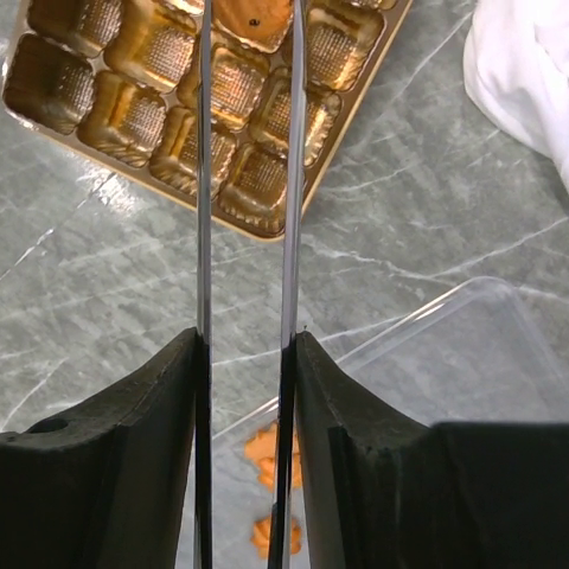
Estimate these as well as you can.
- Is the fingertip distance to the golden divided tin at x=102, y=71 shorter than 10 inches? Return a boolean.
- True
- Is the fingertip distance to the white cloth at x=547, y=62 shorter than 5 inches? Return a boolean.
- False
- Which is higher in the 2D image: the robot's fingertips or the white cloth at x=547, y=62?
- The white cloth at x=547, y=62
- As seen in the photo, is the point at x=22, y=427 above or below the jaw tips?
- Below
